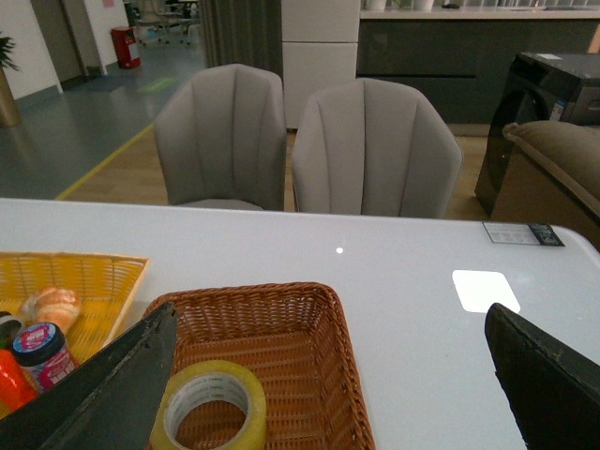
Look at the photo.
camera-to-spot at [230, 138] distance: 115.9 centimeters.
the spot at [382, 386] depth: 45.8 centimeters.
the spot at [382, 386] → the spot at [253, 310] length: 19.1 centimeters.
distance the spot at [412, 155] to the spot at [281, 407]: 77.4 centimeters.
